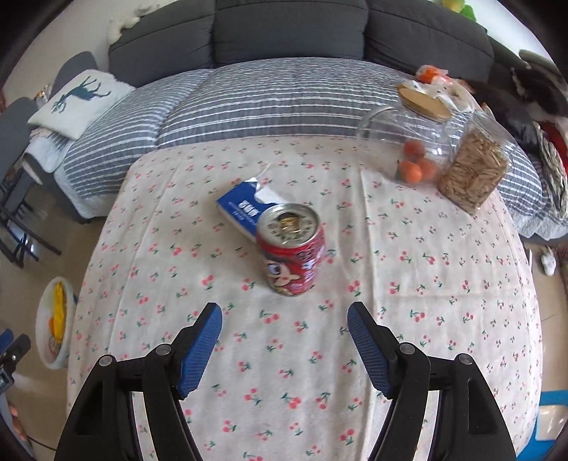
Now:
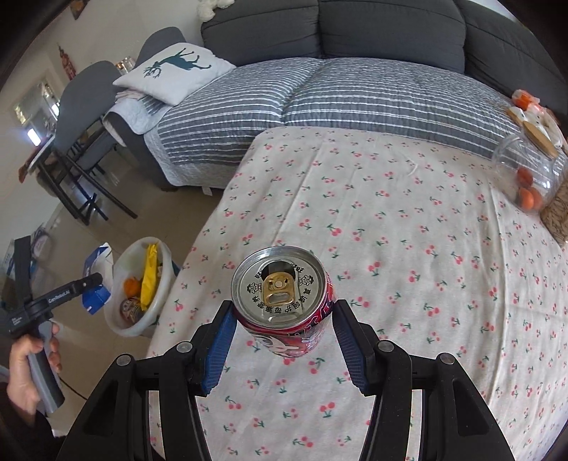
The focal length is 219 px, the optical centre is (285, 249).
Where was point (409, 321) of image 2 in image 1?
[244, 330]
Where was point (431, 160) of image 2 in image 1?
[289, 154]
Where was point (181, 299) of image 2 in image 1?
[80, 330]
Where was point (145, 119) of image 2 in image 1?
[54, 156]
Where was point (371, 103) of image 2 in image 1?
[233, 110]
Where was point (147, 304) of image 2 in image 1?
[61, 338]
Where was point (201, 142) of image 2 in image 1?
[97, 175]
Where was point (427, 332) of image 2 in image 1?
[267, 340]
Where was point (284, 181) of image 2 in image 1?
[144, 209]
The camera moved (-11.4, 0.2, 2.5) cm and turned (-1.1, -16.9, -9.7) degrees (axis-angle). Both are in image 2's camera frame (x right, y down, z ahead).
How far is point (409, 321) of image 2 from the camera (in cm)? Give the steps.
Match in image 1: (244, 330)
Lens distortion: too large to triangulate
Depth ≈ 18.3 cm
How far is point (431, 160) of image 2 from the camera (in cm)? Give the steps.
Match in image 1: (289, 154)
Lens distortion: too large to triangulate
Depth ≈ 27.7 cm
